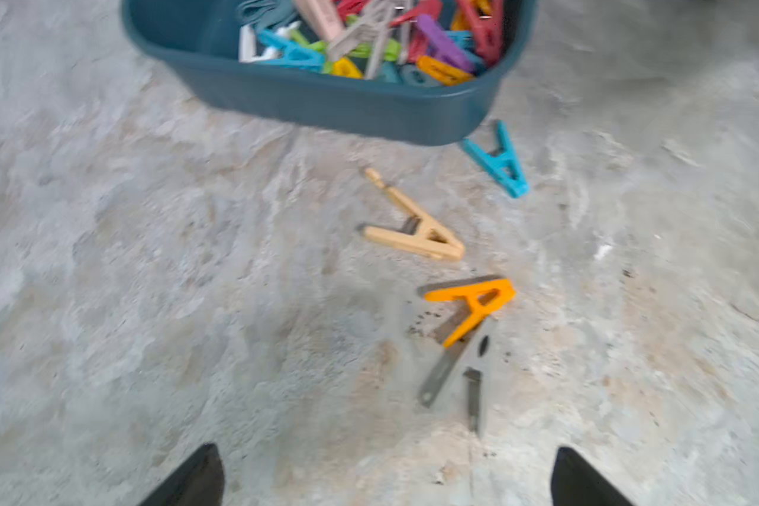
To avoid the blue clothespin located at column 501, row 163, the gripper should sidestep left.
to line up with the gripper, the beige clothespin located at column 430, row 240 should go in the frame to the left.
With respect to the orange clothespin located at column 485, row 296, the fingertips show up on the left side of the frame.
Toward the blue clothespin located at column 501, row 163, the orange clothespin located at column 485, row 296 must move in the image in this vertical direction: up.
